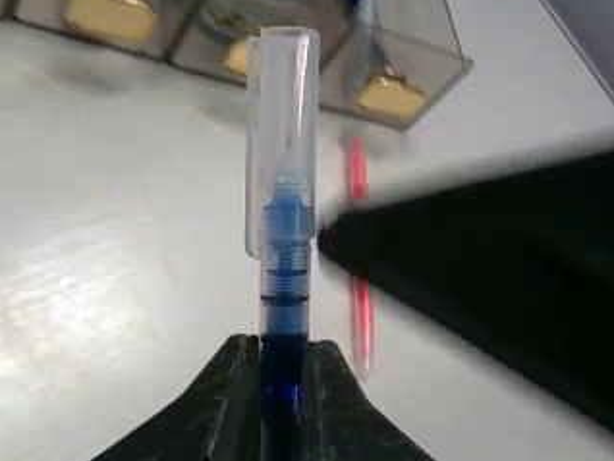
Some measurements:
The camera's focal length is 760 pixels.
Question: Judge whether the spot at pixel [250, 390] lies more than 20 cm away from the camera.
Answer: No.

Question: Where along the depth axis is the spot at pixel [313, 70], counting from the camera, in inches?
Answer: That's 6 in.

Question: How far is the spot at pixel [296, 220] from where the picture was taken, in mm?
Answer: The spot at pixel [296, 220] sits about 145 mm away.

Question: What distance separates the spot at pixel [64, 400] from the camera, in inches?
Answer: Roughly 11 in from the viewpoint.

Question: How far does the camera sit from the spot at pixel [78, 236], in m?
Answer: The depth is 0.33 m.

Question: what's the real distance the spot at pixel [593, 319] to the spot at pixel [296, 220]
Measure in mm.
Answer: roughly 56 mm

